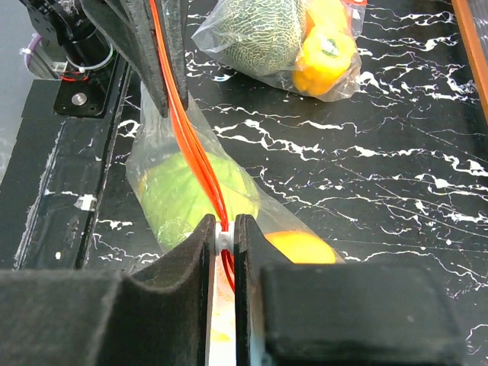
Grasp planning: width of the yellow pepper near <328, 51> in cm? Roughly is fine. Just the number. 6
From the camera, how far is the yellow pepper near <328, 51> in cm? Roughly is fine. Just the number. 36
